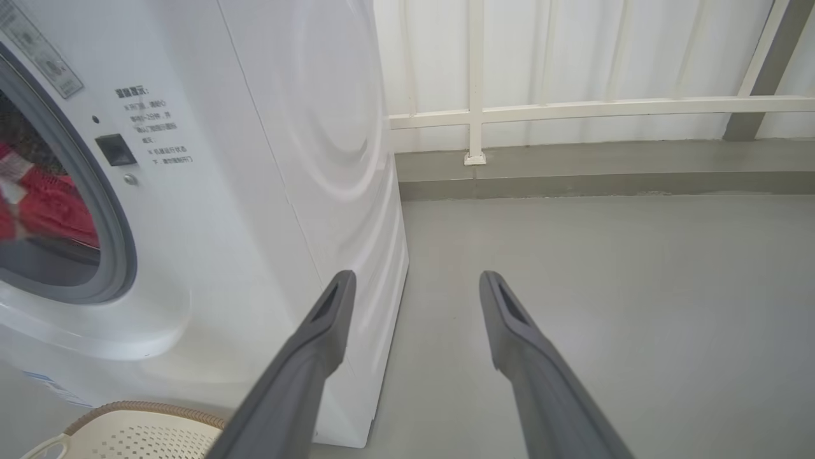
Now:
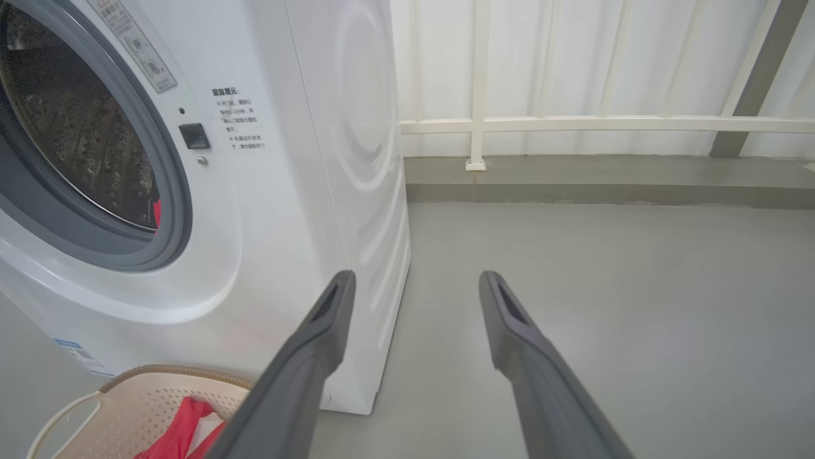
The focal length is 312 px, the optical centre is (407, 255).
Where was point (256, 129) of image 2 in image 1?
[177, 138]
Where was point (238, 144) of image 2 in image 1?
[160, 158]
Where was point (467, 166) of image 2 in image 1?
[466, 160]
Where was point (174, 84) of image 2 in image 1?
[80, 86]
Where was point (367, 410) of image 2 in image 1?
[361, 444]
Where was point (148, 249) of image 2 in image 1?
[96, 280]
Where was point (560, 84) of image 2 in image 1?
[562, 68]
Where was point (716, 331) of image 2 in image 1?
[745, 335]
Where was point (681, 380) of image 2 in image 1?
[710, 395]
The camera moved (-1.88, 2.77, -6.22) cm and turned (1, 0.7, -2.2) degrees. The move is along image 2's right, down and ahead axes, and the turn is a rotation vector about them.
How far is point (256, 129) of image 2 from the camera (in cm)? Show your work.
In image 1: (177, 138)
Lens distortion: small
Corrected for the turn = (177, 138) rotated by (-1, -0.7, 2.2) degrees = (177, 134)
Parallax in x = 177 - 256 = -79 px
Pixels from centre = 177 - 407 = -230 px
Depth = (focal length * move right - pixels from centre * move ahead) / parallax = (312 * (-1.88) - (-230) * (-6.22)) / (-79) = (-586.56 - 1430.6) / (-79) = -2017.16 / (-79) = 25.5 cm
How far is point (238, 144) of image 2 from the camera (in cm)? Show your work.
In image 1: (160, 158)
Lens distortion: small
Corrected for the turn = (160, 158) rotated by (-1, -0.7, 2.2) degrees = (159, 154)
Parallax in x = 159 - 238 = -79 px
Pixels from centre = 159 - 407 = -248 px
Depth = (focal length * move right - pixels from centre * move ahead) / parallax = (312 * (-1.88) - (-248) * (-6.22)) / (-79) = (-586.56 - 1542.56) / (-79) = -2129.12 / (-79) = 27.0 cm
